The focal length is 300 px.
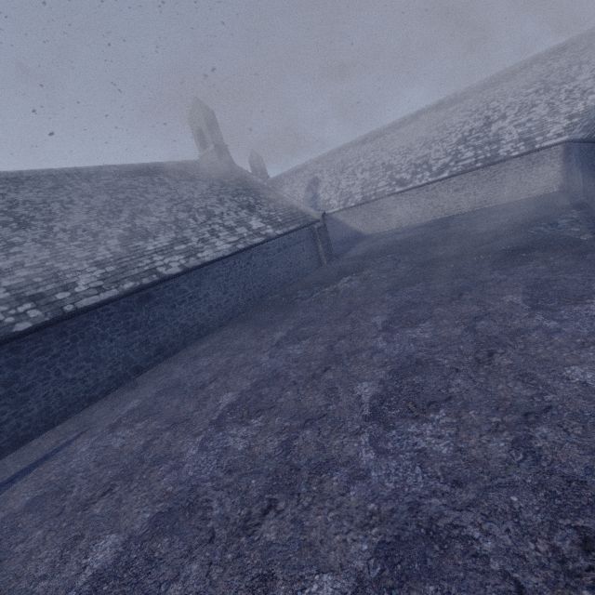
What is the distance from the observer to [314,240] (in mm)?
19297

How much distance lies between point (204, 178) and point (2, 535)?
17.7 meters

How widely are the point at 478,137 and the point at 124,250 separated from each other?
24515mm

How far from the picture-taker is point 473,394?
4.79 metres

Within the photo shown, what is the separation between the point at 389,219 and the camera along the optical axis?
25797 mm

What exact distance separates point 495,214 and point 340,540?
20198 mm

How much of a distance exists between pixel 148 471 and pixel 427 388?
5.29m

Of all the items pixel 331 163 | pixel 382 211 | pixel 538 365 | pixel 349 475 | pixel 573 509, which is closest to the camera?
pixel 573 509

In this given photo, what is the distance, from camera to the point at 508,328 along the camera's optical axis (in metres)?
6.24

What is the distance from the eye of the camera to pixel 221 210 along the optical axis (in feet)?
53.7

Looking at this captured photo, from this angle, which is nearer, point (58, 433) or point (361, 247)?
point (58, 433)

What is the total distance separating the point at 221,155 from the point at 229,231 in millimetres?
9113

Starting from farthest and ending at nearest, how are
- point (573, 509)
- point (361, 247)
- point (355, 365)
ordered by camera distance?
point (361, 247) > point (355, 365) > point (573, 509)

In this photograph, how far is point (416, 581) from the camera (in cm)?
280

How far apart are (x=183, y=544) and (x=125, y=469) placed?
264cm

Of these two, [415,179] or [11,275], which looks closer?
[11,275]

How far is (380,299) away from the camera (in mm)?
10219

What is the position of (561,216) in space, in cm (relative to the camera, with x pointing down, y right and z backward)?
(-360, 1165, -1315)

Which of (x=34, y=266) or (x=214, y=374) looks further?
(x=34, y=266)

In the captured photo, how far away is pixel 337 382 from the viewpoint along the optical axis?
248 inches

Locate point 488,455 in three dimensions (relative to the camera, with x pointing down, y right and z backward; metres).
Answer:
(1.99, 2.41, -3.75)

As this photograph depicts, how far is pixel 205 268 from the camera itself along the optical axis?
12898 millimetres

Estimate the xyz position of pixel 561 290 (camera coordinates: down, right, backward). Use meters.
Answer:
(-0.17, 6.25, -7.05)
